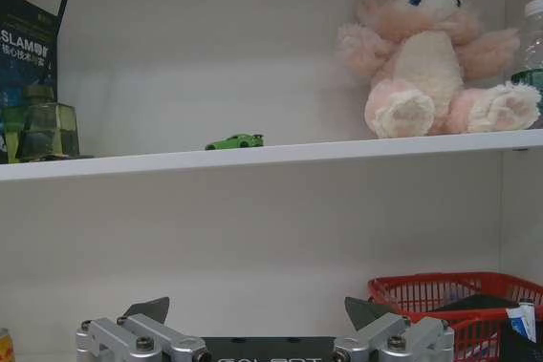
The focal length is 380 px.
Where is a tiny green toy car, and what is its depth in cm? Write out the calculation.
Location: (242, 140)
Edge pixels: (211, 143), (263, 139)
Span in the image = sqrt((263 - 211)**2 + (143 - 139)**2) = 52 px
Real span ~ 7.3 cm
Depth = focal length * real span / span in the image = 380 * 7.3 / 52 = 53.3 cm
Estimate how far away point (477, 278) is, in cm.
66.2
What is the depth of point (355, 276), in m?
0.68
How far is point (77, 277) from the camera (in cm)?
69.6
